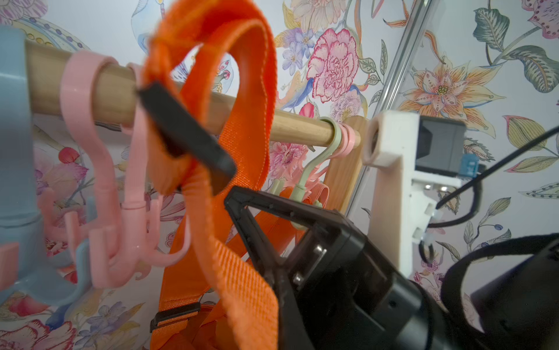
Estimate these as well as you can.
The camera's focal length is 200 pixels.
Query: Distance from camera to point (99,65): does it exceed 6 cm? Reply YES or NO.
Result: YES
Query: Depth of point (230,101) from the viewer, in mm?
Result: 135 mm
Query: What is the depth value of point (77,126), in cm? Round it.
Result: 9 cm
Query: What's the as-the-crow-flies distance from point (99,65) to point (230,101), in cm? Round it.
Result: 7 cm
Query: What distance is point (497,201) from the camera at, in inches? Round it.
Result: 17 in
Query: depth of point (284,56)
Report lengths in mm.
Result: 363 mm
